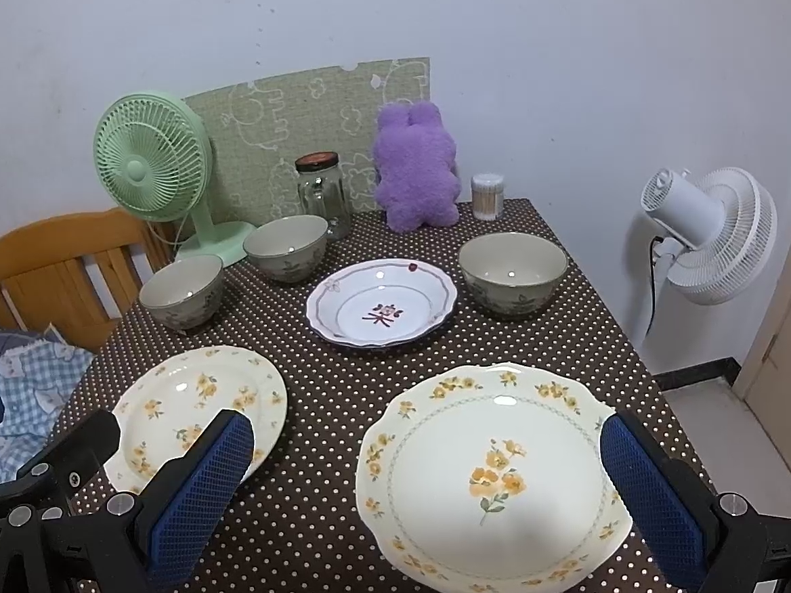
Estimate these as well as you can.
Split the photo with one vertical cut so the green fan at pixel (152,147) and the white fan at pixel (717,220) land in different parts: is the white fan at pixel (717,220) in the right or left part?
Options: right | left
right
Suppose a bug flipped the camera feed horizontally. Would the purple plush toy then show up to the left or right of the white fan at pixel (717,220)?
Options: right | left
right
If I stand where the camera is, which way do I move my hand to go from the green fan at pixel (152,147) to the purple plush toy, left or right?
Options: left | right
right
